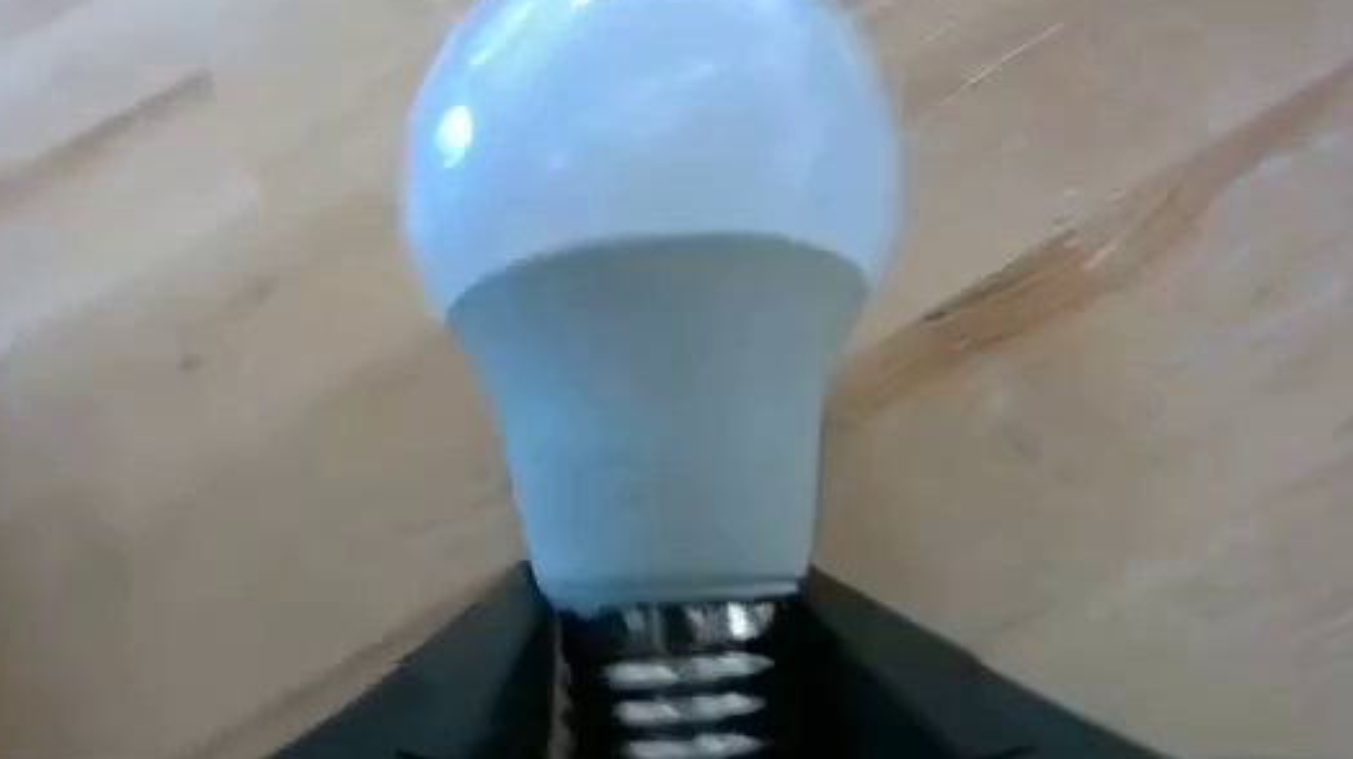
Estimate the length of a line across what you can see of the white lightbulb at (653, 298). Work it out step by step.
True size ≈ 4.6 cm
Edges: (429, 298), (863, 298)
Apparent size = 863 − 429 = 434 px
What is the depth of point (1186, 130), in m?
0.121
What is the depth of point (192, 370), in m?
0.144
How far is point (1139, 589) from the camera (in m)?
0.100
